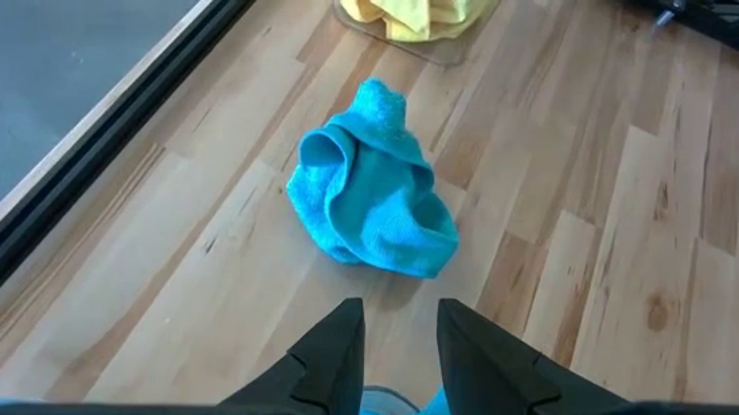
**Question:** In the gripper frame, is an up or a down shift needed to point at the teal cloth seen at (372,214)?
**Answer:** down

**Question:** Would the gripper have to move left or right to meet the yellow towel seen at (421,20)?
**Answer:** right

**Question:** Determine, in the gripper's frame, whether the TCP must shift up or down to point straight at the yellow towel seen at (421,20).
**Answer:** up

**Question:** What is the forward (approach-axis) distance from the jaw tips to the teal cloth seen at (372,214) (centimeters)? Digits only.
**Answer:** 20.7

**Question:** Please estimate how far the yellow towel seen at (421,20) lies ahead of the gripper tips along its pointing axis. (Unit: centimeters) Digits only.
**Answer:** 36.7

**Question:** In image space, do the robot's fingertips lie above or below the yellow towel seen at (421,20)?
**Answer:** below

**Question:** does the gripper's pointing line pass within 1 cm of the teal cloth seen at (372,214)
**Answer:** nope

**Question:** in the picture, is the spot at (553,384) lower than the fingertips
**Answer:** yep

